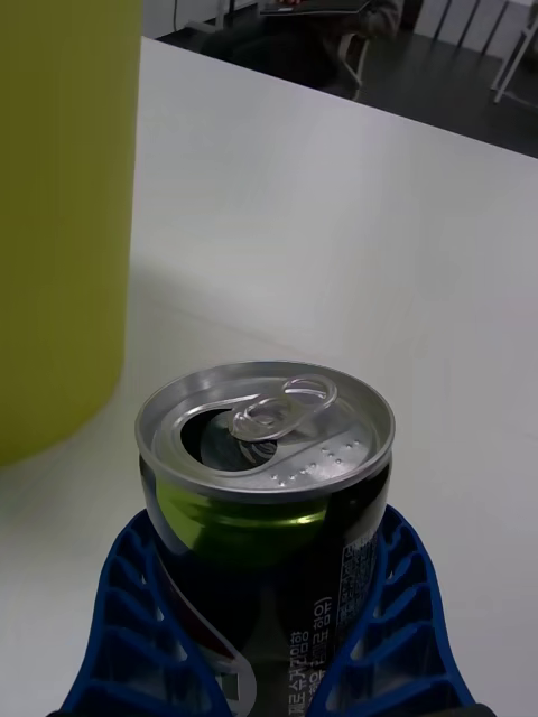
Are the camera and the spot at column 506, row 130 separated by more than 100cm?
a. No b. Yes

b

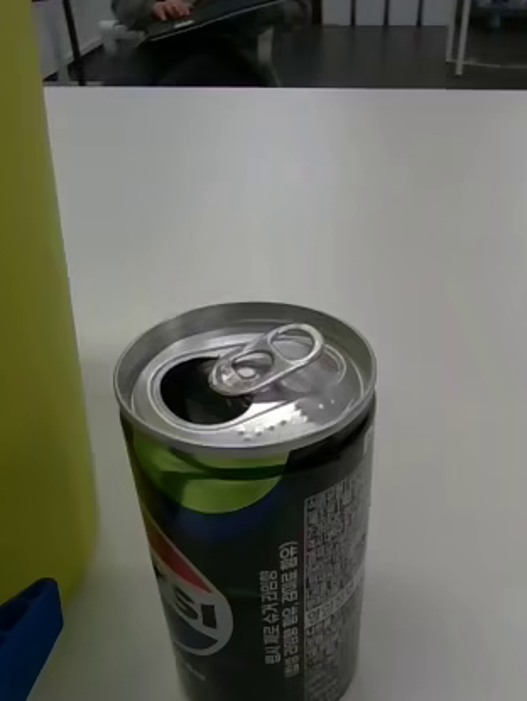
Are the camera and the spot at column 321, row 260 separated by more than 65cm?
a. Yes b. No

b

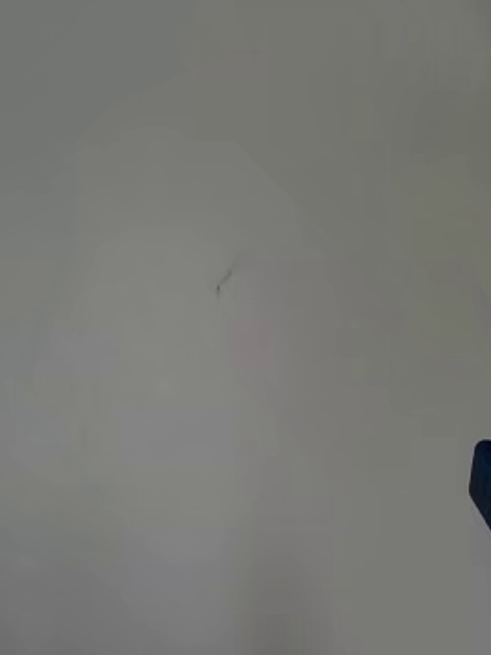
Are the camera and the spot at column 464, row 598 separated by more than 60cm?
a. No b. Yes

a

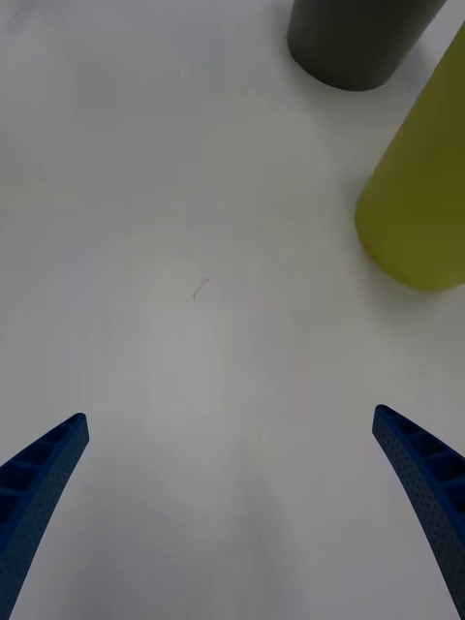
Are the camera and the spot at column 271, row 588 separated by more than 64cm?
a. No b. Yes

a

